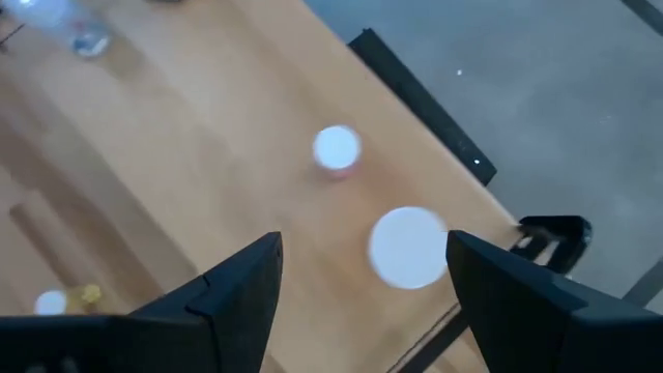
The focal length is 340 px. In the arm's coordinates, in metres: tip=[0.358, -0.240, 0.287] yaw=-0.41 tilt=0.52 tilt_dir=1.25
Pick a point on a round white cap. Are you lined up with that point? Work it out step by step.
Round white cap: at (52, 300)
Spot straight below the gripper: (365, 243)
Offset right in the picture ~ -0.314 m
Offset up in the picture ~ -0.061 m
Picture right, in the arm's axes = (cos(yaw), sin(yaw)) = (cos(-0.41), sin(-0.41)) = (0.917, -0.399)
Picture up, in the arm's axes = (-sin(yaw), cos(yaw)) = (0.399, 0.917)
Move = offset right * picture right + offset up * picture up = -0.314 * (0.917, -0.399) + (-0.061) * (0.399, 0.917) = (-0.312, 0.069) m
New position = tip + move = (0.358, -0.240) + (-0.312, 0.069) = (0.046, -0.171) m
Distance to move = sqrt((-0.312)**2 + 0.069**2) = 0.320 m
Lined up (within 0.02 m)? 0.320 >= 0.02, so no
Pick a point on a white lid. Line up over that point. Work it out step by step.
White lid: at (408, 234)
Spot straight below the gripper: (365, 243)
Offset right in the picture ~ 0.024 m
Offset up in the picture ~ 0.004 m
Picture right, in the arm's axes = (cos(yaw), sin(yaw)) = (cos(-0.41), sin(-0.41)) = (0.917, -0.399)
Picture up, in the arm's axes = (-sin(yaw), cos(yaw)) = (0.399, 0.917)
Move = offset right * picture right + offset up * picture up = 0.024 * (0.917, -0.399) + 0.004 * (0.399, 0.917) = (0.024, -0.006) m
New position = tip + move = (0.358, -0.240) + (0.024, -0.006) = (0.382, -0.246) m
Distance to move = sqrt(0.024**2 + (-0.006)**2) = 0.025 m
Lined up already (within 0.02 m)? 0.025 >= 0.02, so no
